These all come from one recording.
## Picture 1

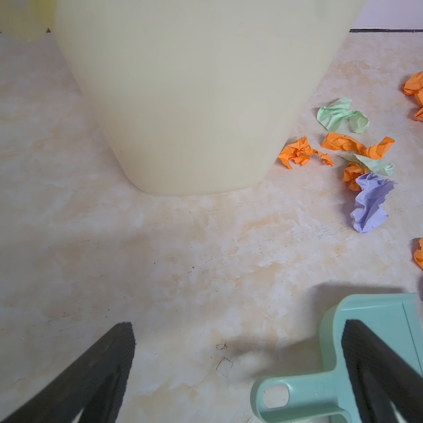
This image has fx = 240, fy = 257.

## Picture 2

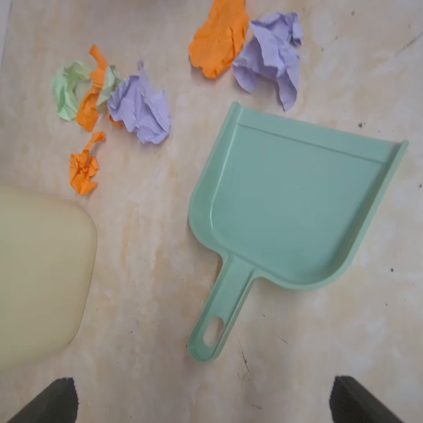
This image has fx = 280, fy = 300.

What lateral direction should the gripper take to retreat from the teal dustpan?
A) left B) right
A
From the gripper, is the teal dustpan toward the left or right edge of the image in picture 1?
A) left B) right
B
